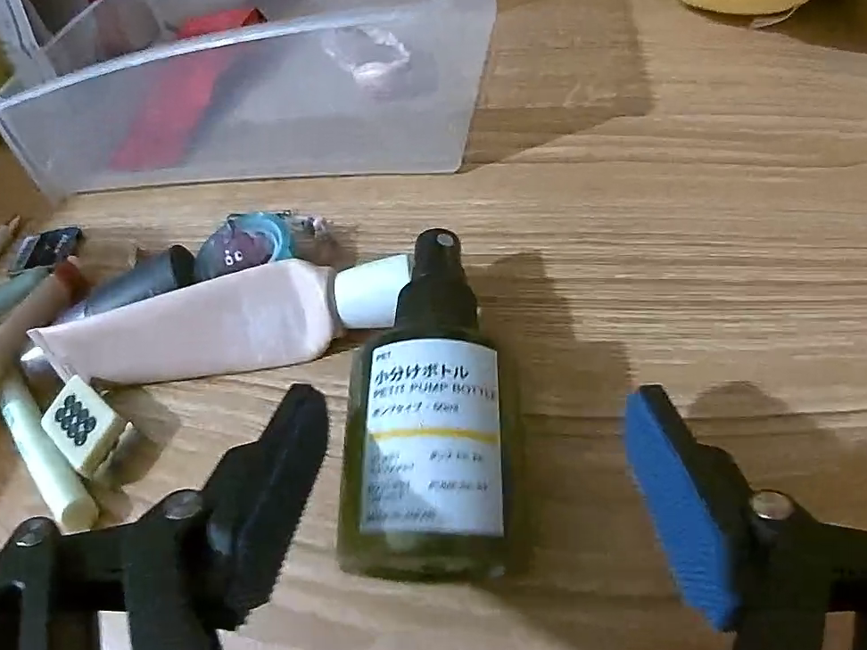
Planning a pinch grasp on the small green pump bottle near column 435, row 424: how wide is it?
Best guess: 1.5 in.
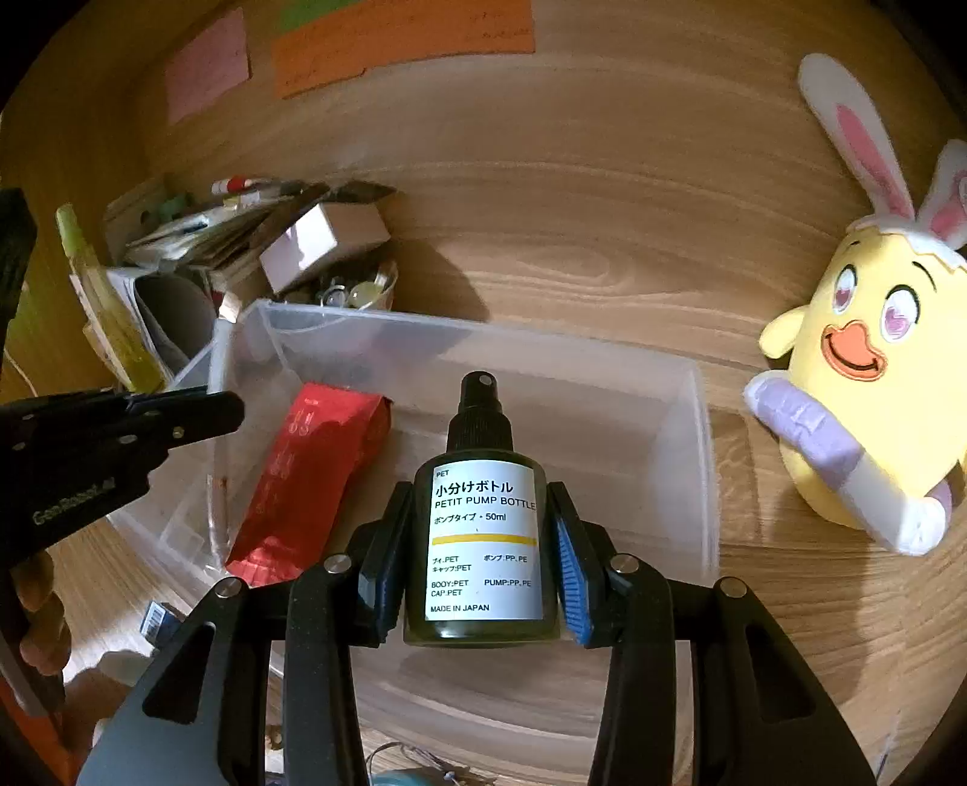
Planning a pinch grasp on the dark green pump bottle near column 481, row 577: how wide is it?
Best guess: 1.4 in.
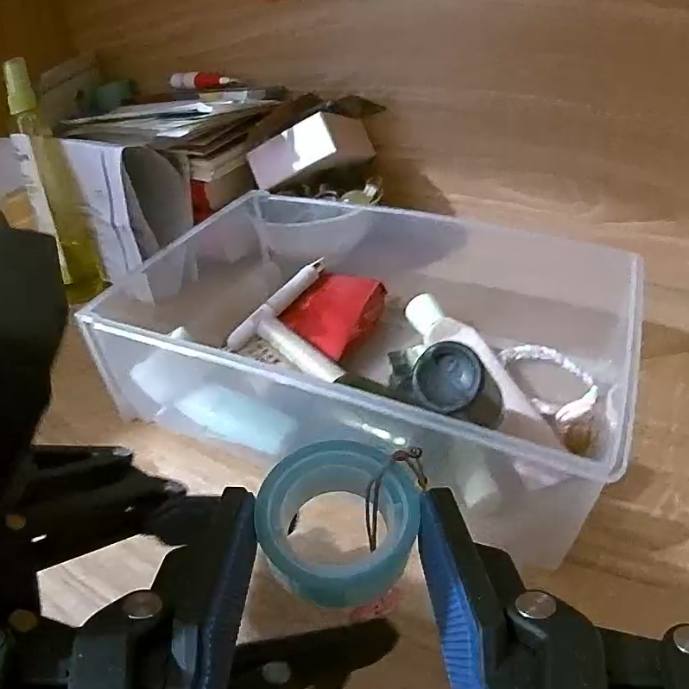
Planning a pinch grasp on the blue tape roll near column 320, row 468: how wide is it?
Best guess: 1.5 in.
